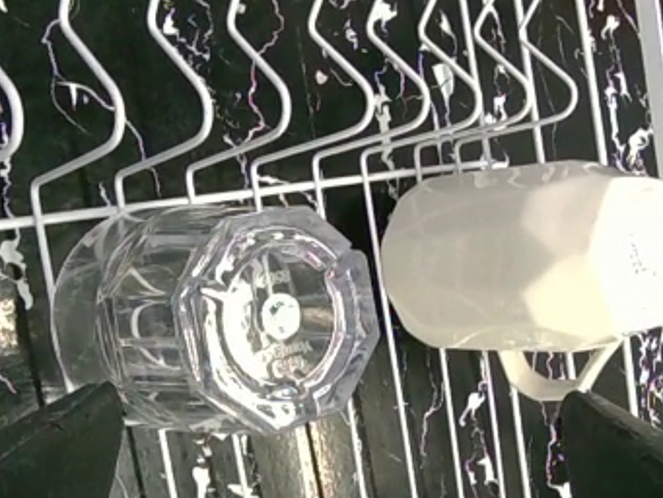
Depth of point column 488, row 20 from the viewer? Tell me briefly.
=> Estimated at 17.1 inches.
How much is the distance from point column 471, row 339 to point column 197, row 458? Tell me briefly.
=> Straight line: 5.1 inches.
How far does point column 498, row 106 lie from the point of view of this shot? Answer in a sentence.
=> The depth is 17.1 inches.
Measure point column 488, row 20 to point column 67, row 189, straight line. Tell me briefly.
=> 10.2 inches or so.
Distance between point column 10, row 279 and point column 498, row 106 please
Answer in a sentence.
=> It comes to 10.9 inches.
